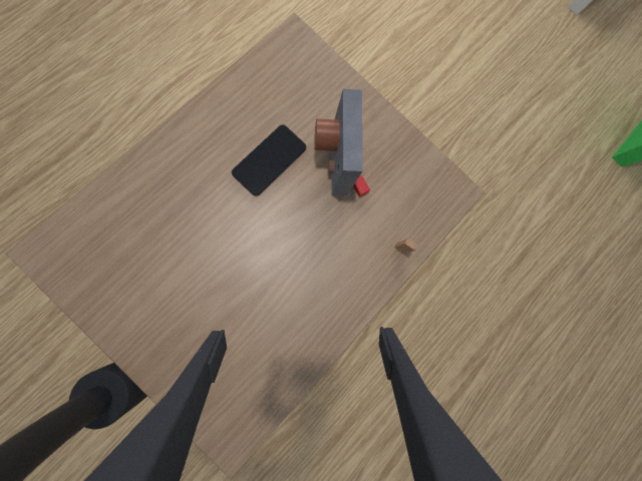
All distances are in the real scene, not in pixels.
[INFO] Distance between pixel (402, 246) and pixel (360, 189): 13.2 centimeters
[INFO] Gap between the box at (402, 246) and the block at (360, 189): 11.2 centimeters
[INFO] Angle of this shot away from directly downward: 10°
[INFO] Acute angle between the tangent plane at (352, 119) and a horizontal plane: 0°
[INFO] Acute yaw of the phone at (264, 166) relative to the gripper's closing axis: 46°
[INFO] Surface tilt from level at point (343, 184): 90°
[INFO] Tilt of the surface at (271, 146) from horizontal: 0°
